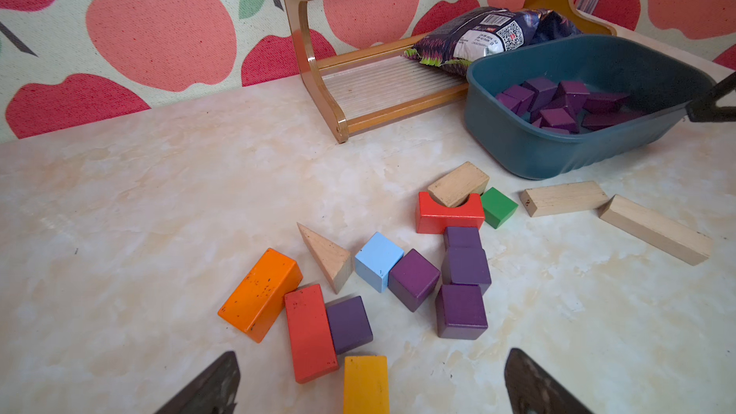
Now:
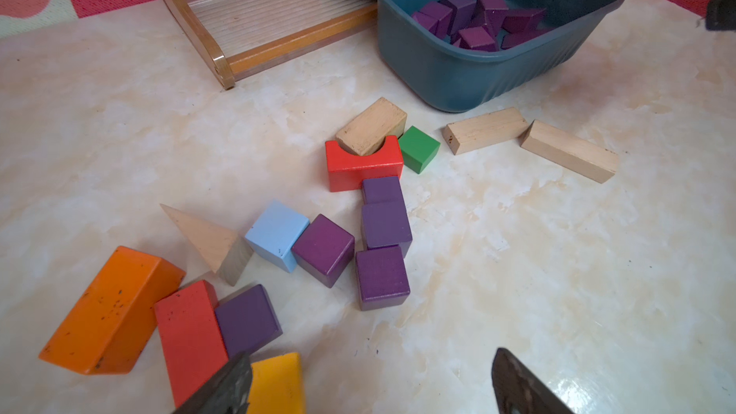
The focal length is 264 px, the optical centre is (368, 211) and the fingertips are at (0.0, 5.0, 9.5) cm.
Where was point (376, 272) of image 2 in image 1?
[457, 304]
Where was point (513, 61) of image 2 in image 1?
[593, 142]
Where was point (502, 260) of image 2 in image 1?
[577, 321]
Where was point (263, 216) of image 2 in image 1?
[369, 243]
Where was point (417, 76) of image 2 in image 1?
[499, 146]
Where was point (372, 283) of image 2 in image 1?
[454, 313]
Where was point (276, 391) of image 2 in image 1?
[369, 383]
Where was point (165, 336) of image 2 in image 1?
[291, 320]
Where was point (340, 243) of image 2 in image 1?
[429, 275]
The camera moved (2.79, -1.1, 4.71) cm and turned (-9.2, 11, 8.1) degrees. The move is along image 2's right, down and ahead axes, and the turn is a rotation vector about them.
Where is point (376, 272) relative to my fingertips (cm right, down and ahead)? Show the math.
Same point in image 1: (457, 304)
Lens distortion: small
Without the rotation = (457, 304) rotated by (9.2, -11, -8.1) degrees = (409, 247)
Shift in x = 409 - 376 = 33 px
Pixels from centre = 409 - 368 = 41 px
Depth = (focal length * move right - pixels from centre * move ahead) / shift = (264 * 2.79 - 41 * 4.71) / 33 = (736.56 - 193.11) / 33 = 543.45 / 33 = 16.5 cm
Right of the camera ~ 0.5 cm
Down from the camera ~ 3.6 cm
Offset = (right, down, depth) - fingertips = (0.5, 3.6, 16.5) - (0.0, 5.0, 9.5) = (0.5, -1.4, 7.0) cm
If I closed now, would that point be between the fingertips? no
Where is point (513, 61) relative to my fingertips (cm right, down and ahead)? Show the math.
Same point in image 1: (593, 142)
Lens distortion: small, but non-square pixels can throw off triangulation
Depth by eye ~ 22.1 cm
Right of the camera ~ 12.2 cm
Down from the camera ~ -11.8 cm
Offset = (right, down, depth) - fingertips = (12.2, -11.8, 22.1) - (0.0, 5.0, 9.5) = (12.2, -16.8, 12.6) cm
If I closed now, would that point be between the fingertips? no
